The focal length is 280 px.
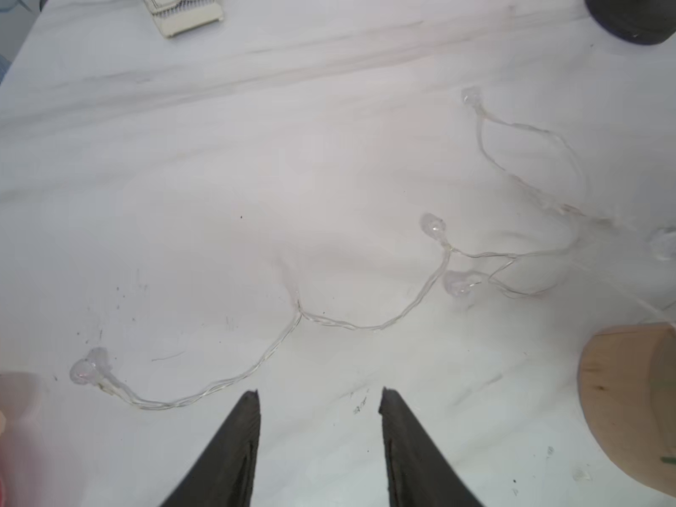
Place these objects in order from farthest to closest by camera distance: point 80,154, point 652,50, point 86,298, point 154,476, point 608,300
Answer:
point 652,50
point 608,300
point 80,154
point 86,298
point 154,476

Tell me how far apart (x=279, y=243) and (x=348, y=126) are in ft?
0.412

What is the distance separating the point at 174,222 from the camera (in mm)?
225

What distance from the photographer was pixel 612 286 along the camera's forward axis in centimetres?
25.7

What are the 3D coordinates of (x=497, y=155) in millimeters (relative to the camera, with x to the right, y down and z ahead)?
(151, -88, 279)

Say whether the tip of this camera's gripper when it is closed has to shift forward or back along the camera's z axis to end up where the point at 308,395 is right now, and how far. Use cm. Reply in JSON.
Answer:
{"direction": "forward", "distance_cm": 10.8}

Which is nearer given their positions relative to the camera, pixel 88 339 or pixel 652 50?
pixel 88 339

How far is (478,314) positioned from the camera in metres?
0.236

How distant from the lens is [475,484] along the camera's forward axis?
0.669ft

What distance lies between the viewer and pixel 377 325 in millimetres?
224

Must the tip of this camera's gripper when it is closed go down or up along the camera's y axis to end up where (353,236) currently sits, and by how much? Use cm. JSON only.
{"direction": "up", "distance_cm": 6.2}

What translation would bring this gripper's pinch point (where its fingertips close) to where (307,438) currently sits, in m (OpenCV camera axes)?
(-0.016, 0.071, 0.101)

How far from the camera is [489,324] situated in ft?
0.771

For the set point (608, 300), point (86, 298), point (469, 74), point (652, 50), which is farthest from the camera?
point (652, 50)

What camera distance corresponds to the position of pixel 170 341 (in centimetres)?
20.2

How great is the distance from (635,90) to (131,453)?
558 millimetres

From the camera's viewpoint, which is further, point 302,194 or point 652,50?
point 652,50

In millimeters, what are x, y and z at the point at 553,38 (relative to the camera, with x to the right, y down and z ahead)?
(243, -228, 331)

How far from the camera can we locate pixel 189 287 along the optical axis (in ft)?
0.699

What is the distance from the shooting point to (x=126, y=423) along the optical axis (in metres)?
0.186

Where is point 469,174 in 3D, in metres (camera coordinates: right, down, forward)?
(0.121, -0.069, 0.270)

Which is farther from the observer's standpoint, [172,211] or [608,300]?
[608,300]

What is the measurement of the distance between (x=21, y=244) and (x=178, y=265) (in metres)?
0.121

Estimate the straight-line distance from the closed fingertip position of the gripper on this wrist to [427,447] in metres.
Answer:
0.037

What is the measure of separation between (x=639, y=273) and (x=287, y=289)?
0.304 meters

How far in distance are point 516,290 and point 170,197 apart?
0.297 metres

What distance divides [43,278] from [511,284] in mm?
369
